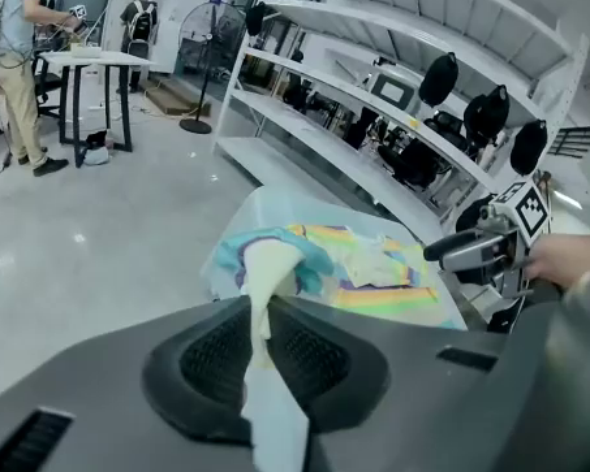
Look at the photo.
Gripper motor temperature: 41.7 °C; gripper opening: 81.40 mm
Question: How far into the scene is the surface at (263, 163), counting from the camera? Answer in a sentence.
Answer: In camera coordinates, the surface at (263, 163) has a depth of 1.67 m.

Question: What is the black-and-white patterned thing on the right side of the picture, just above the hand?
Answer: It is a cube with a square, code-like marker on its face, attached to a hand-held gripper.

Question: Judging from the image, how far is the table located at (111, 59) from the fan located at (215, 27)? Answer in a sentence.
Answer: The direct distance between the table located at (111, 59) and the fan located at (215, 27) works out to 1.19 m.

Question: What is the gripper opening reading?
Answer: 81.40 mm

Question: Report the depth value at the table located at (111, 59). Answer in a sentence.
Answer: The camera sees the table located at (111, 59) at a depth of 0.57 m.

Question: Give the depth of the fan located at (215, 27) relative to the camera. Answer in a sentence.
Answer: Along the camera's viewing axis, the fan located at (215, 27) is 1.15 m out.

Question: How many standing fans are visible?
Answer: One

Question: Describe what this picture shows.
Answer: A gripper camera looks down at colorful cloth on a pale surface, with another hand-held gripper on the right and metal shelves and a person in the background of a workshop-like room.

